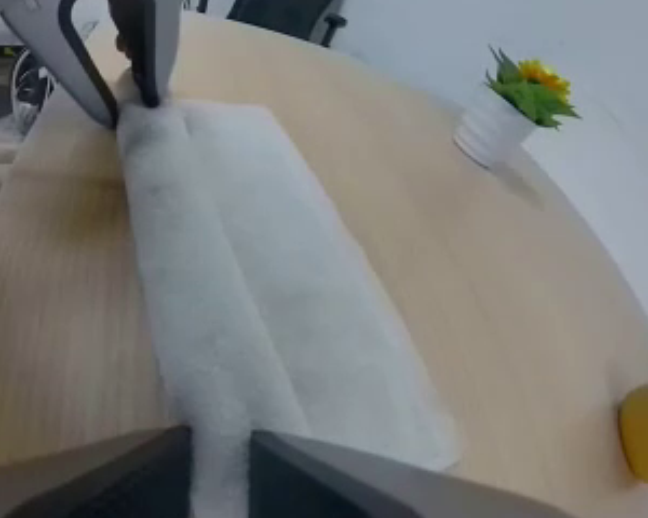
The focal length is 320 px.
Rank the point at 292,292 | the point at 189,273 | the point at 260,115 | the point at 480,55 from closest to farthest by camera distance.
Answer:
the point at 189,273, the point at 292,292, the point at 260,115, the point at 480,55

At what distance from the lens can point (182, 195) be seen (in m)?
0.164

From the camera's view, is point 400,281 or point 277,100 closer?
point 400,281

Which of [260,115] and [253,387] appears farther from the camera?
[260,115]

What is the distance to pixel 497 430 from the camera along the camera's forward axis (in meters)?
0.178

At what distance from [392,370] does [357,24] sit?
184.7cm

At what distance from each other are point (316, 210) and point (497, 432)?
0.177 metres

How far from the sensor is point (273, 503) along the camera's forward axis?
0.082 meters

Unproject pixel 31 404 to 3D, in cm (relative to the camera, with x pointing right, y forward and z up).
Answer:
(-9.8, 7.6, -5.2)

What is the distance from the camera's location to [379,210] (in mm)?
259

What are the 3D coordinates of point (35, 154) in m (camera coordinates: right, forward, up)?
(-0.167, 0.140, 0.067)

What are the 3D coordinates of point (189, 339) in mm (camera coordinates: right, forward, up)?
(-53, 119, -33)

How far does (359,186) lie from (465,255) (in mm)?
108

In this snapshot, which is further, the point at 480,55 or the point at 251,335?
the point at 480,55

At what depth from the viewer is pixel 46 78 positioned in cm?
85.3

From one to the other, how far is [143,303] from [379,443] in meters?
0.127

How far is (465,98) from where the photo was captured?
103.3 centimetres

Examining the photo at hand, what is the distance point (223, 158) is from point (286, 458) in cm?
18.9

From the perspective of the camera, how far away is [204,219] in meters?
0.163

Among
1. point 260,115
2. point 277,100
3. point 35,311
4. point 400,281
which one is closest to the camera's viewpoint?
point 35,311

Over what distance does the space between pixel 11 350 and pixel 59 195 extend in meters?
0.090

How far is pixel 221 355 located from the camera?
0.120 metres

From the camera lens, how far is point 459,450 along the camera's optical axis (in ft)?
0.512
